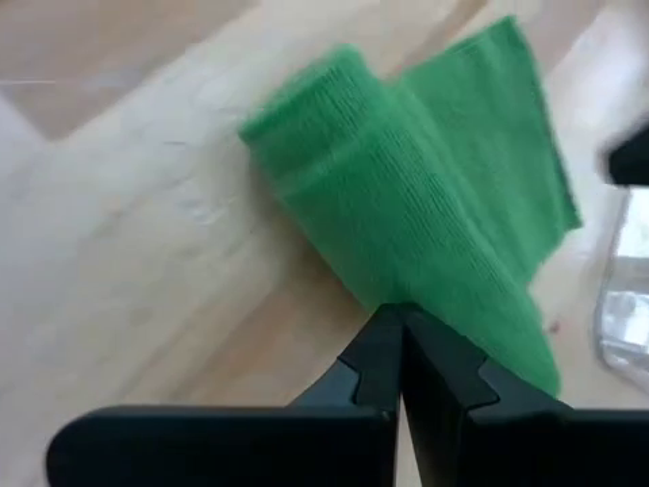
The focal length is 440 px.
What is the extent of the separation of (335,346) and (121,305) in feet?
0.198

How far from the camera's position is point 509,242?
165mm

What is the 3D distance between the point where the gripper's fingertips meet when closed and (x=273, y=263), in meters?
0.039

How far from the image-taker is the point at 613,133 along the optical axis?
21.4 centimetres

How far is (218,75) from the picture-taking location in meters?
0.113

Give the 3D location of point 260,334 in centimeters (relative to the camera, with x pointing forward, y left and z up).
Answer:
(12.1, 1.7, -2.5)

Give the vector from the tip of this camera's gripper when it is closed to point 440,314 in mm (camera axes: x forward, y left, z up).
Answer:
(6, -11, 1)

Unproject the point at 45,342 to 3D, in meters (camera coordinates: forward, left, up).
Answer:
(0.096, 0.058, -0.021)

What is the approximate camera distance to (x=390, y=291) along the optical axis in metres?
0.114

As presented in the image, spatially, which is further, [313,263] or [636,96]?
[636,96]

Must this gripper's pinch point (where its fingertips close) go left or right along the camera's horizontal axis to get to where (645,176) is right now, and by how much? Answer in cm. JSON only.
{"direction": "right", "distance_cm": 7.9}

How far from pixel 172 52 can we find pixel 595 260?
20.7cm

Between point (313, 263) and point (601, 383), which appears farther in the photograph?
point (601, 383)

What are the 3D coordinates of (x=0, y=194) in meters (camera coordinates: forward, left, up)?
(0.092, 0.064, 0.010)

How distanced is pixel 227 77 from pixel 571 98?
163 mm

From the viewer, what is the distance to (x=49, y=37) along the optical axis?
9.5 cm

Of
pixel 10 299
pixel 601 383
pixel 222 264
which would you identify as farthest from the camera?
pixel 601 383

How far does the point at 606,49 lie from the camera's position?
0.687 ft

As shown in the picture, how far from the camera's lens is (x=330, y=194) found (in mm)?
107

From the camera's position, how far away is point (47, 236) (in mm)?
96

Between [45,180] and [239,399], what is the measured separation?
0.069 meters

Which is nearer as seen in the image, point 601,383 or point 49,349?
point 49,349

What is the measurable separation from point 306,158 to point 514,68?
109 mm

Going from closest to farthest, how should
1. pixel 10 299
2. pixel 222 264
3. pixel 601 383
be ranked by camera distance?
pixel 10 299, pixel 222 264, pixel 601 383

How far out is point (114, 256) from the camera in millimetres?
102

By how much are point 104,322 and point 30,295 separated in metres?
0.015

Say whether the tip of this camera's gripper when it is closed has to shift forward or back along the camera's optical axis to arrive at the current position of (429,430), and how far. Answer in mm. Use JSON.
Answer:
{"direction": "back", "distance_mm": 33}
